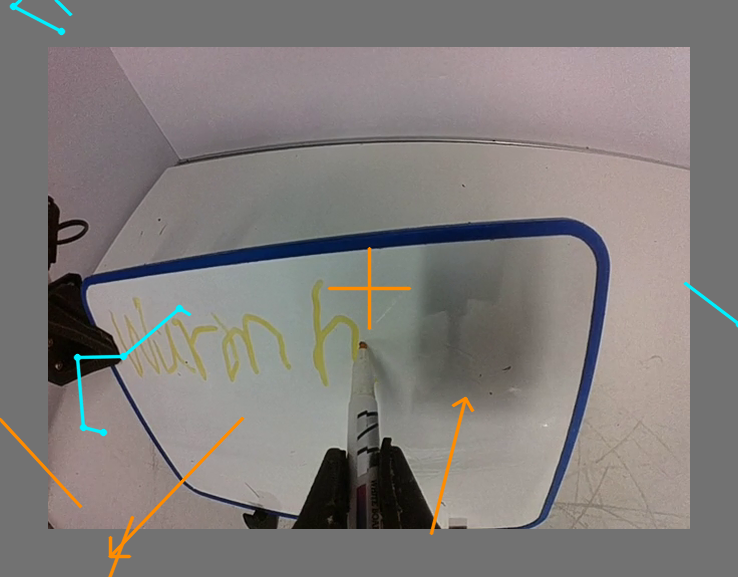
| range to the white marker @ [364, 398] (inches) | 4.4 |
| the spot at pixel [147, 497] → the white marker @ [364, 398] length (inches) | 13.4 |
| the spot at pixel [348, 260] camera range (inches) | 5.4 |
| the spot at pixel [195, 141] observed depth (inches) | 26.0 |
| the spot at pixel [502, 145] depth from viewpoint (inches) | 17.5 |
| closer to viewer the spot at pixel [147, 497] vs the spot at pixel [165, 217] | spot at pixel [147, 497] |
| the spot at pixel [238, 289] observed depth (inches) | 6.1 |
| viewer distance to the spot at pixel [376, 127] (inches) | 21.0 |
